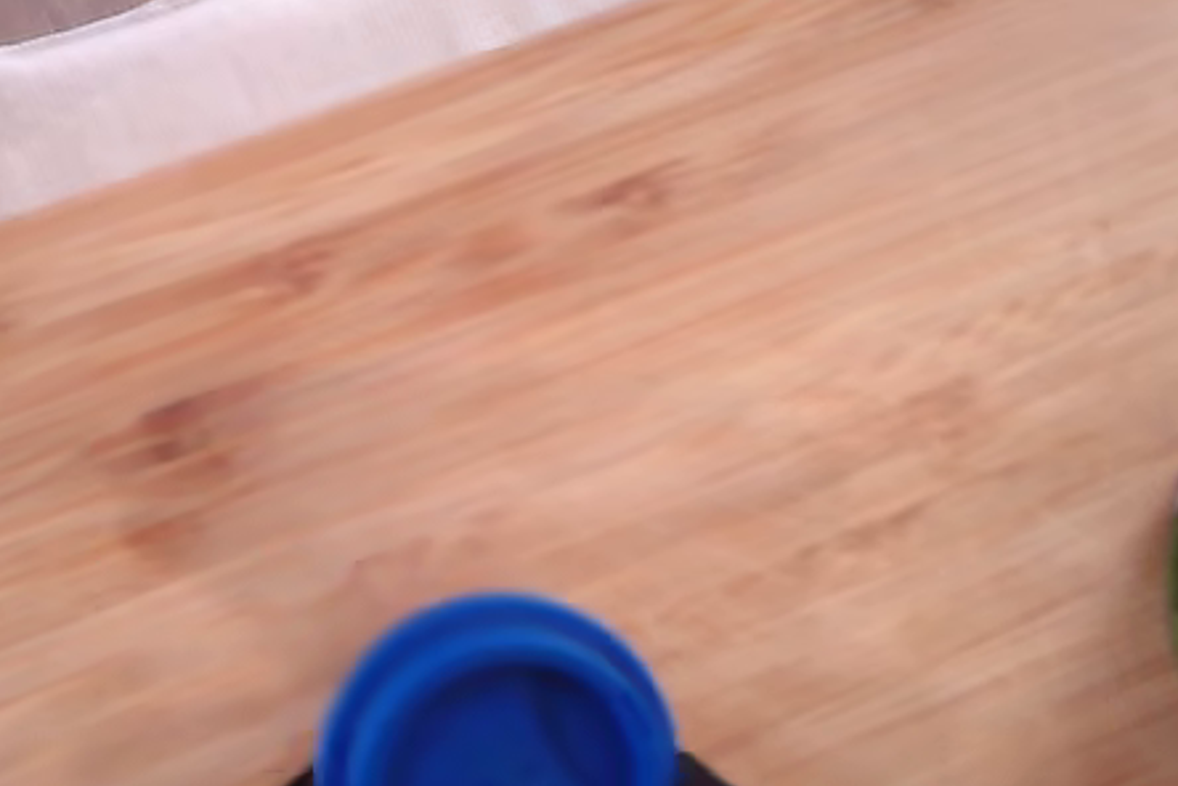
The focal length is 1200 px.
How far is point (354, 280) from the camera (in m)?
0.156
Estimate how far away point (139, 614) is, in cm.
15.3
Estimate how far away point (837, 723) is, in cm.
16.7
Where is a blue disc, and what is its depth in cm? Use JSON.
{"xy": [497, 758], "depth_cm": 11.9}
